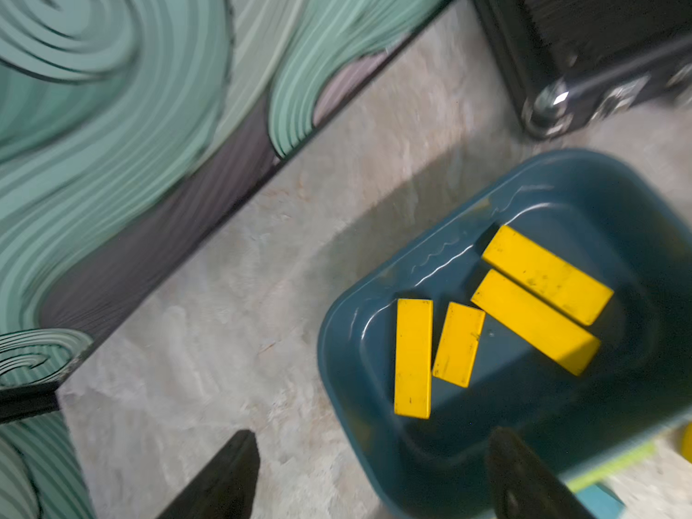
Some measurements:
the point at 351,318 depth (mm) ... 256
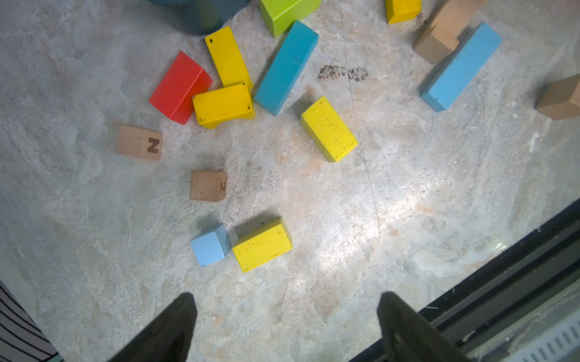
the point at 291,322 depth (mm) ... 248
